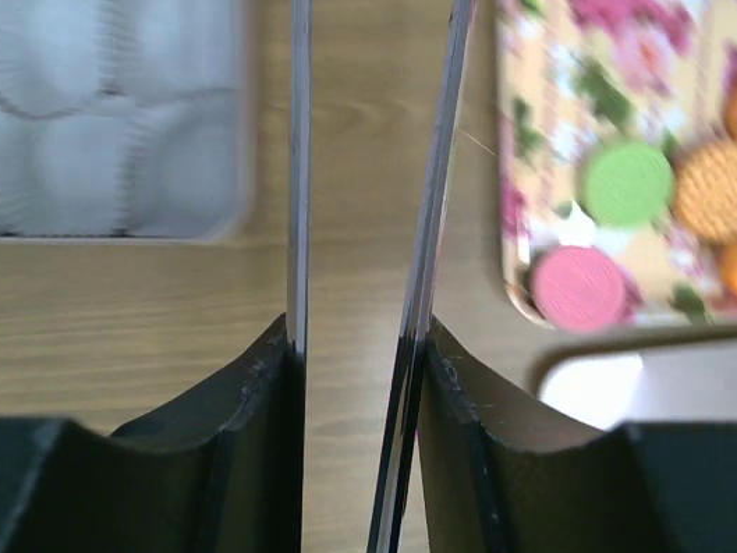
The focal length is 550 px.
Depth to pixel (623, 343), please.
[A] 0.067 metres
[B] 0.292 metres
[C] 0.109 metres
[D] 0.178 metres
[B] 0.292 metres
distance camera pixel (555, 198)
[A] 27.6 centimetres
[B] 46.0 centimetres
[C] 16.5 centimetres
[A] 27.6 centimetres
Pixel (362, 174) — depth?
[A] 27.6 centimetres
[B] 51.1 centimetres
[A] 27.6 centimetres
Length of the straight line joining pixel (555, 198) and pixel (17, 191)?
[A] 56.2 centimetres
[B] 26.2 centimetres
[B] 26.2 centimetres
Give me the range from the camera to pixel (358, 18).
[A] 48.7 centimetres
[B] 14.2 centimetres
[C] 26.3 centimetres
[C] 26.3 centimetres
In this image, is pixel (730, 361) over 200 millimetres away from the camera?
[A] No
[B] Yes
[B] Yes
